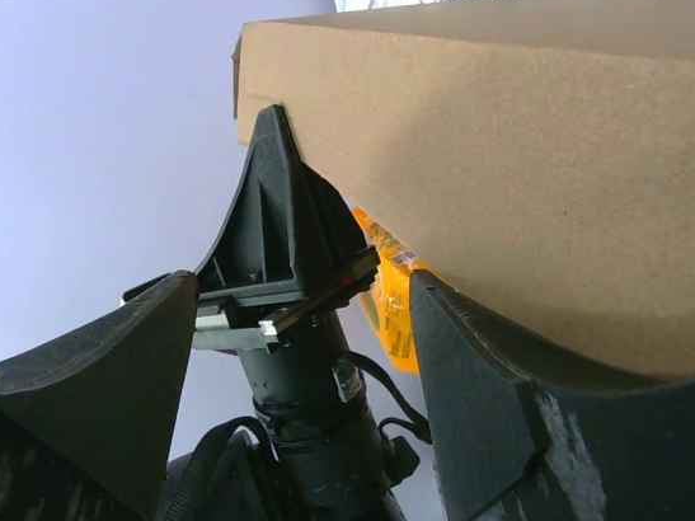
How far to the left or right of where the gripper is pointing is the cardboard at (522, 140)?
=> Estimate: 2.0 inches right.
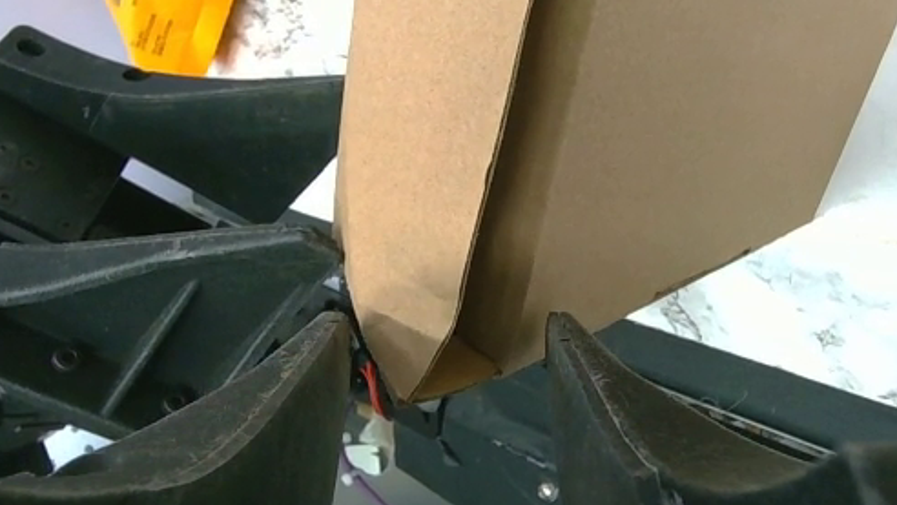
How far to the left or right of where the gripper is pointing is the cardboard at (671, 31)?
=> Estimate: 1.7 inches right.
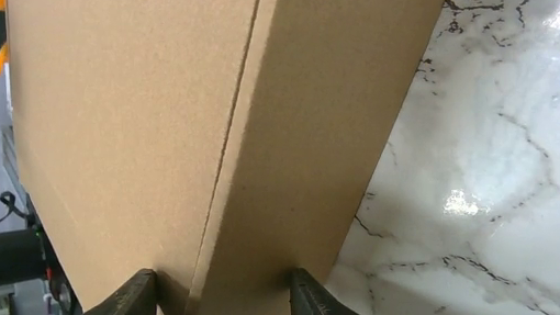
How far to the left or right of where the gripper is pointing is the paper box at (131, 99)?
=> Estimate: 1.2 inches left.
